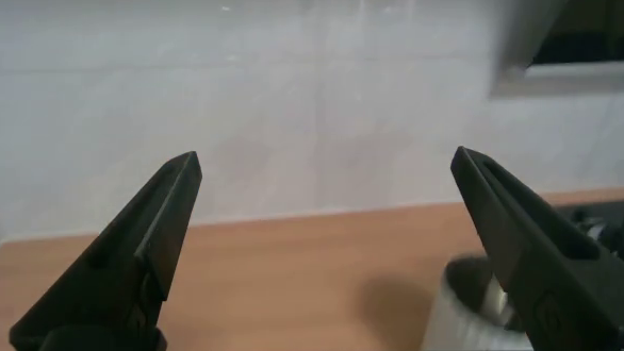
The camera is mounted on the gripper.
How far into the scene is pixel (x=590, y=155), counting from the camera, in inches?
~41.7 in
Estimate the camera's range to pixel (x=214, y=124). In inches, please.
~30.6 in
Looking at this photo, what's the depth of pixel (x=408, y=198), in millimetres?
~990 mm
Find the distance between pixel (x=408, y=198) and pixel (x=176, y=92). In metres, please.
~0.666 m
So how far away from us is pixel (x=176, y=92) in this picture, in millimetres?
~724 mm
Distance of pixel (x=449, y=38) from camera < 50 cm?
Nope
